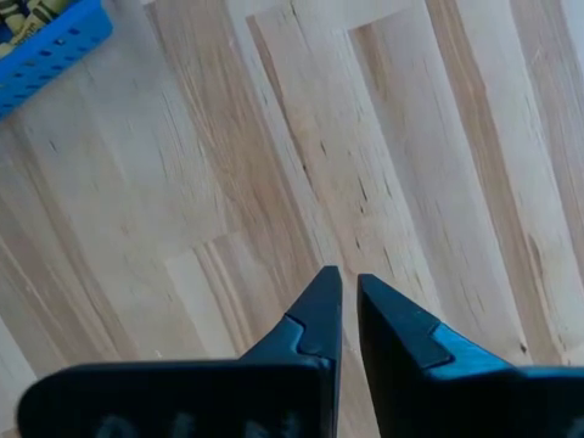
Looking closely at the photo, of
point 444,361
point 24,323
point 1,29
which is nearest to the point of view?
point 444,361

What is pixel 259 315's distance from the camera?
0.727 feet

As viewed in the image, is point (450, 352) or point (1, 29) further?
point (1, 29)

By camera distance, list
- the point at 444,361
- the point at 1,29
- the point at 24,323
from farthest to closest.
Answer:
the point at 24,323 > the point at 1,29 > the point at 444,361

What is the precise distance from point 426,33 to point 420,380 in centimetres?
19.3

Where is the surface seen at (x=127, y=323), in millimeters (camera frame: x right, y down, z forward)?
(-89, 56, 219)

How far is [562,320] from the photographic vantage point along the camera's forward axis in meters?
0.23

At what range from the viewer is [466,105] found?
207mm

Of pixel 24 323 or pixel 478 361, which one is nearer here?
pixel 478 361

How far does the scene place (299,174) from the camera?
0.21 m

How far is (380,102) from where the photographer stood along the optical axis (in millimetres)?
205

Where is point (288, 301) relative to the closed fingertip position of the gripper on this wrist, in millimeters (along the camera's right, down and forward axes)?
(-20, 27, 113)

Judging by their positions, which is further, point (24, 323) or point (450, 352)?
point (24, 323)

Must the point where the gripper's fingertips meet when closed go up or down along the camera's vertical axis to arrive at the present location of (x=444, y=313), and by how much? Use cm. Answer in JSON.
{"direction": "down", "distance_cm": 3.7}

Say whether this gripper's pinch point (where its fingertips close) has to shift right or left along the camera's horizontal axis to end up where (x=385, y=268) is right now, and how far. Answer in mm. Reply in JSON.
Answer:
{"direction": "right", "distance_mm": 34}

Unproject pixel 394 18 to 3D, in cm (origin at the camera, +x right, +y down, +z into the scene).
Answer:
(5.3, -10.3, 19.9)

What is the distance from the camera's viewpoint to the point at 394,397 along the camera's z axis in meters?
0.07

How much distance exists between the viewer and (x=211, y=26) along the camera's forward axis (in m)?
0.20

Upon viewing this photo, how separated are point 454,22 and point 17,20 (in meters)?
0.21

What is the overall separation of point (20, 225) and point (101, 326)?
0.215 feet

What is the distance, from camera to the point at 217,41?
19.8 cm

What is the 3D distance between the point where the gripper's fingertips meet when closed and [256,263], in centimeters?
11.5

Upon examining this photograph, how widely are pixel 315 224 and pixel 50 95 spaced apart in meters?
0.14

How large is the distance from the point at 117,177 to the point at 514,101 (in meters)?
0.21

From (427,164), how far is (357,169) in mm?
39

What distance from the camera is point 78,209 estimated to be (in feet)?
0.68

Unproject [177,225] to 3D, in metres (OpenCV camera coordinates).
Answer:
(-0.060, 0.003, 0.212)
